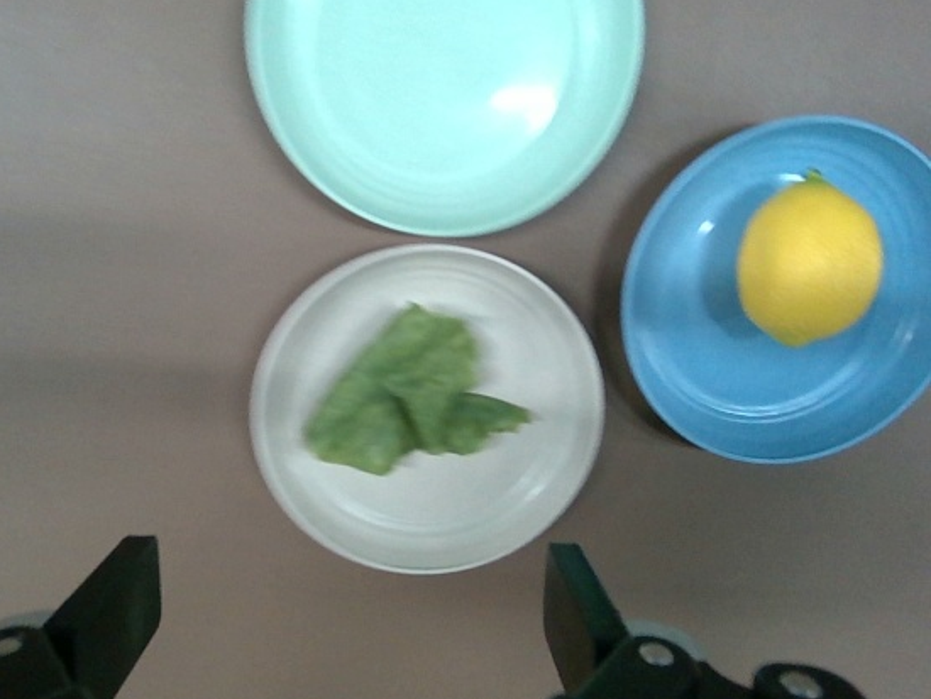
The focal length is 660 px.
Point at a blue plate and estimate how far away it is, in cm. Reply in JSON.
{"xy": [749, 398], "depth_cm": 39.2}
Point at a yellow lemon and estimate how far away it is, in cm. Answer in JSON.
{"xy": [808, 268], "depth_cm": 32.3}
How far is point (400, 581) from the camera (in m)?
0.421
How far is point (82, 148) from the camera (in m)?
0.358
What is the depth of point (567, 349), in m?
0.375
